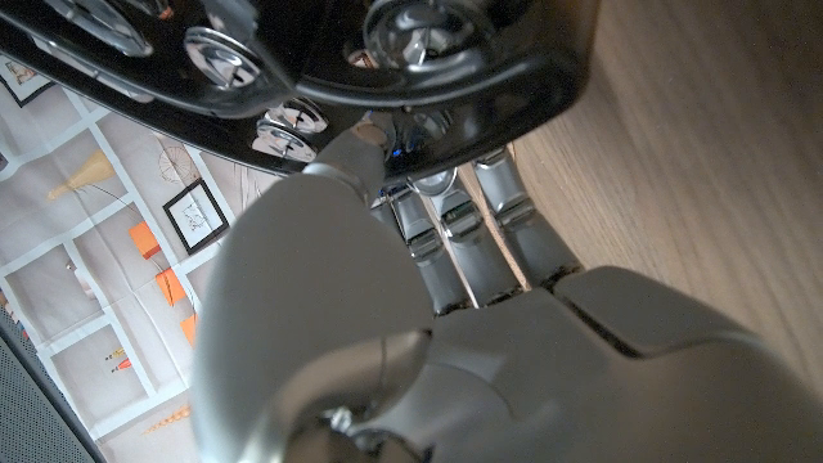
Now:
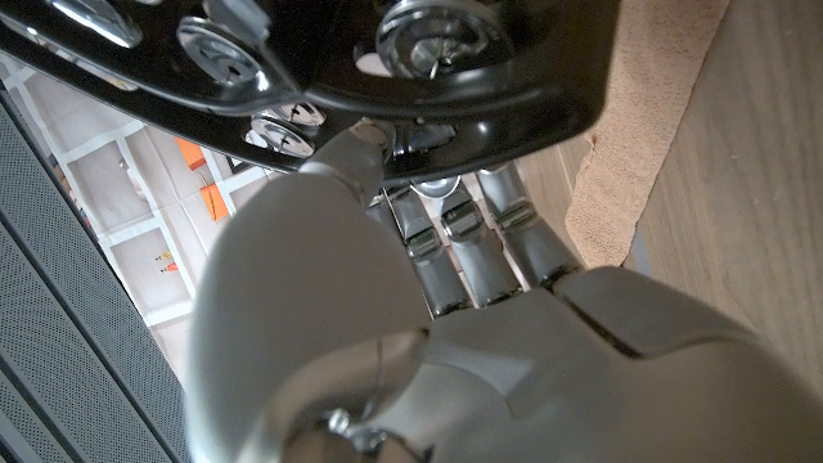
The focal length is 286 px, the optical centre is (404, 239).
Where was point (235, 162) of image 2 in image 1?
[193, 243]
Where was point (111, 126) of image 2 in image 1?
[58, 231]
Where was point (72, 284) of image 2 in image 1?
out of view
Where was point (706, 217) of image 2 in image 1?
[550, 206]
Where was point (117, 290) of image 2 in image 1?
[52, 416]
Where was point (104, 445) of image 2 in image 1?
out of view
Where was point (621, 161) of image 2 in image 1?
hidden
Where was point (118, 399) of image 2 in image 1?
out of view
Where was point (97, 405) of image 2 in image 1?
out of view
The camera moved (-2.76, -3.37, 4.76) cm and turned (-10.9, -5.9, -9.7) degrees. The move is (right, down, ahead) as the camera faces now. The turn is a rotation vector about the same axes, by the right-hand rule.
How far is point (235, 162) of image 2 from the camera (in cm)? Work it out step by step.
In image 1: (193, 243)
Lens distortion: small
With the camera's turn undone = (193, 243) rotated by (10.9, 5.9, 9.7) degrees = (237, 158)
Parallax in y = 158 - 162 = -4 px, too small to triangulate
Depth by eye ≈ 54.7 cm
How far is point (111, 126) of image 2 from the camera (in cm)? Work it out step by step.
In image 1: (58, 231)
Lens distortion: small, but non-square pixels can throw off triangulation
Depth by eye ≈ 56.4 cm
